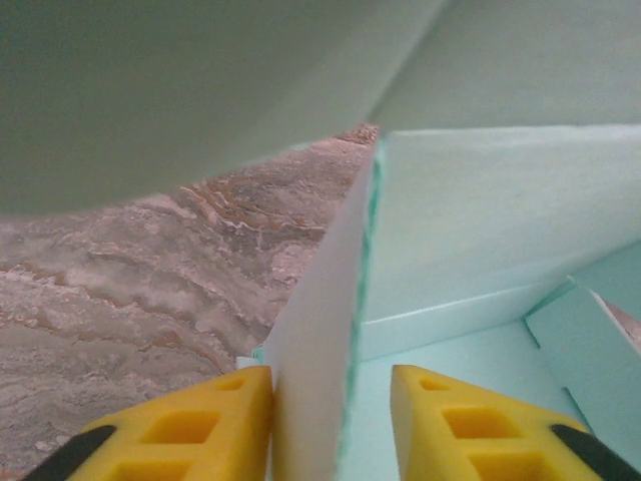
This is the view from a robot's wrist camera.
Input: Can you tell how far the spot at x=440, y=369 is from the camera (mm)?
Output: 190
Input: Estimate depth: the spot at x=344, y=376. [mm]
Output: 63
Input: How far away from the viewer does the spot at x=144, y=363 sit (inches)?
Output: 6.0
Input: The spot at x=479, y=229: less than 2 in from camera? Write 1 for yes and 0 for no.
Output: 0
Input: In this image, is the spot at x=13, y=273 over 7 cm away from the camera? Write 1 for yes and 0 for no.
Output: 1
